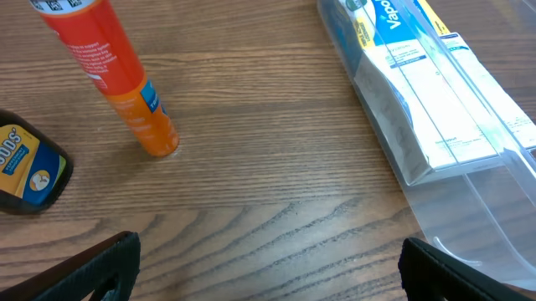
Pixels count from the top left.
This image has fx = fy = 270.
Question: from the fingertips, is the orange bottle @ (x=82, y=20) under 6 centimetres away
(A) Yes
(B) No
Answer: B

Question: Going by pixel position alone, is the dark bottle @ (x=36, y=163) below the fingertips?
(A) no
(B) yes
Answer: A

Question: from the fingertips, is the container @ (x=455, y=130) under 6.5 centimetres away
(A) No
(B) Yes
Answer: A

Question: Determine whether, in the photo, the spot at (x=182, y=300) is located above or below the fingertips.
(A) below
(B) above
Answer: A

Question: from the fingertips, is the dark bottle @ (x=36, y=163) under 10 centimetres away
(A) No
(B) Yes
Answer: A

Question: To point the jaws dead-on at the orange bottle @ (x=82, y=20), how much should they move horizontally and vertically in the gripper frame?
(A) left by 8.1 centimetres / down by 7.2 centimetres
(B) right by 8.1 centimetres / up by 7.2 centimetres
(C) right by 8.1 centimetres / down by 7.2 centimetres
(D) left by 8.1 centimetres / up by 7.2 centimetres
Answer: D

